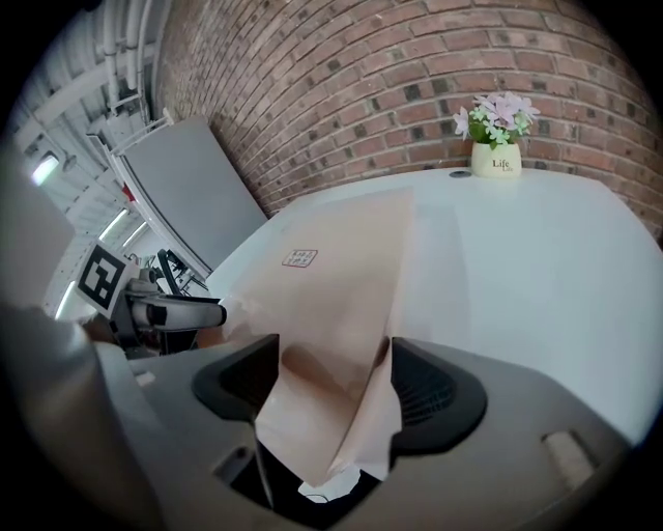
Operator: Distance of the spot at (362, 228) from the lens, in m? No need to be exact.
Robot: Around 0.14 m
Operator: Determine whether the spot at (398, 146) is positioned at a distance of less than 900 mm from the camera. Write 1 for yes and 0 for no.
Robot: 1
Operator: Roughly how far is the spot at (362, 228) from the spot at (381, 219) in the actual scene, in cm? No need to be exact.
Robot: Around 2 cm
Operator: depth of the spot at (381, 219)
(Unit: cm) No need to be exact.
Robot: Around 14 cm
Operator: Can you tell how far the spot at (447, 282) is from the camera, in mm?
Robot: Around 150 mm
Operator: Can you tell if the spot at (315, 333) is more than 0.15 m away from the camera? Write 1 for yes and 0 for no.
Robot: 0
